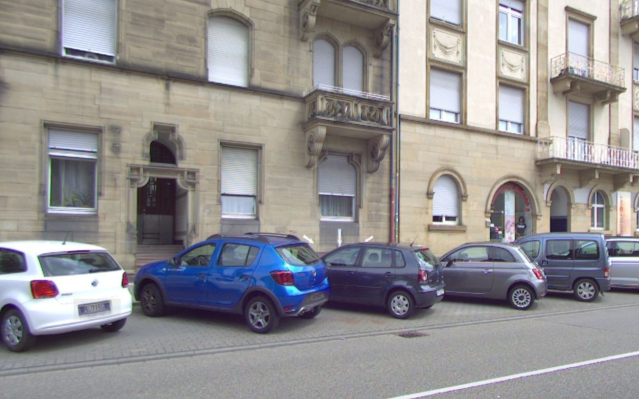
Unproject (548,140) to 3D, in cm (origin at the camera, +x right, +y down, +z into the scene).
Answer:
(997, -249, 2032)

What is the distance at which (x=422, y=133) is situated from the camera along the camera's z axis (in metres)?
17.4

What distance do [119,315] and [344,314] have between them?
160 inches

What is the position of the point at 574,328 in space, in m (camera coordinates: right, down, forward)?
(4.61, 2.23, 8.19)

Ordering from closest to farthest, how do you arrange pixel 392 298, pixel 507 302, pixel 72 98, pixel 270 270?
1. pixel 270 270
2. pixel 392 298
3. pixel 507 302
4. pixel 72 98

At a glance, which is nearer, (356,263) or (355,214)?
(356,263)

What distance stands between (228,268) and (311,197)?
7.02 m

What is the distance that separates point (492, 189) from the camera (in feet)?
62.4

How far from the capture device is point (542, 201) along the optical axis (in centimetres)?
1990

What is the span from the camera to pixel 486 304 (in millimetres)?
10808

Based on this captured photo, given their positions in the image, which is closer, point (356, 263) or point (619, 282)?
point (356, 263)

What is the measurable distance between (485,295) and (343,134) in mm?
6863

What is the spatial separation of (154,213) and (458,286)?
10054 millimetres

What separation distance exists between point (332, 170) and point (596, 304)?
8723 millimetres

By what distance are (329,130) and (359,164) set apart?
1.53m

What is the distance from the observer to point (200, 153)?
14036 millimetres

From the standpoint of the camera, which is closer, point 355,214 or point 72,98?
point 72,98

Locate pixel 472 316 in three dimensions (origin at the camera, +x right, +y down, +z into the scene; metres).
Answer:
(3.19, 2.33, 9.64)

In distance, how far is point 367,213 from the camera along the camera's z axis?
16.2 metres

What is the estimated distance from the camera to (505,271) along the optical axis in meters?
11.0

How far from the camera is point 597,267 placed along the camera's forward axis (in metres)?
11.9

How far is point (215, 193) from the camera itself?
46.5ft

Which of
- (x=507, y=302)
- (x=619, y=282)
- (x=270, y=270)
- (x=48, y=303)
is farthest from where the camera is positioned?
(x=619, y=282)
